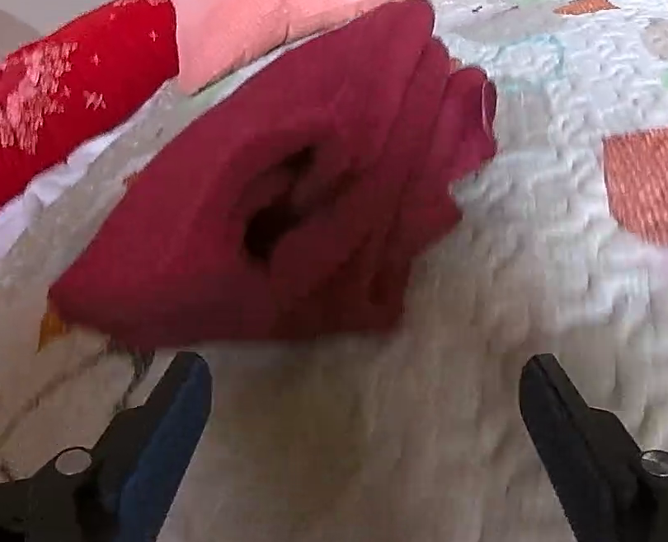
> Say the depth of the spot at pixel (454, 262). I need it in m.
From where the picture was taken, the spot at pixel (454, 262) is about 0.213 m away.
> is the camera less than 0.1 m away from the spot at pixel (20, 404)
No
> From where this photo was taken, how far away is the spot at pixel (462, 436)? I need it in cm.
The distance between the lens and the spot at pixel (462, 436) is 15.4 cm.
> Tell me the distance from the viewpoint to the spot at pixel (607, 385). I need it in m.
From the viewpoint of this photo, the spot at pixel (607, 385) is 0.145 m away.
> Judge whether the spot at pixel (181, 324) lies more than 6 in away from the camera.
Yes
